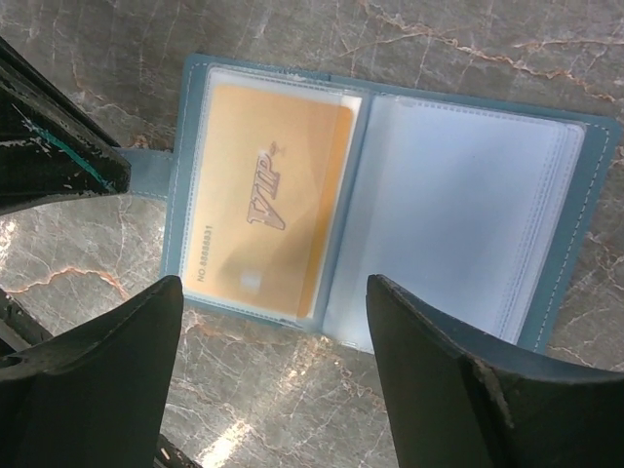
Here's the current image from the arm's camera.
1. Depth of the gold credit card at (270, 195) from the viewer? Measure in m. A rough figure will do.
~0.16 m.
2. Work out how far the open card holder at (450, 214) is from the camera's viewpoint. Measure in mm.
~156 mm.
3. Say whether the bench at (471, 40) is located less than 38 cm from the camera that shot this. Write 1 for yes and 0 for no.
1
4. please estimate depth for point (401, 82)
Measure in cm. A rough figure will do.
~16 cm.
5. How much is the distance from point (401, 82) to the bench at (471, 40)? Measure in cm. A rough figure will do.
~3 cm.
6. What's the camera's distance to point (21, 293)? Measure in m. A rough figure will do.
~0.20 m.
